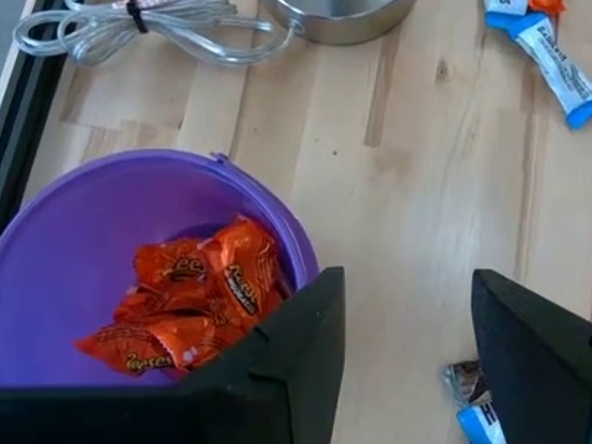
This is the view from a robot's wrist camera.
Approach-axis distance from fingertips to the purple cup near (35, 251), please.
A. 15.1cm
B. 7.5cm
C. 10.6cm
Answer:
C
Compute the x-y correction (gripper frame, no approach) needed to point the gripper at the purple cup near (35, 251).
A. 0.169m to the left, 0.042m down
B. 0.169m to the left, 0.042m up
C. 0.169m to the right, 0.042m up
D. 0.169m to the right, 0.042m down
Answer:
A
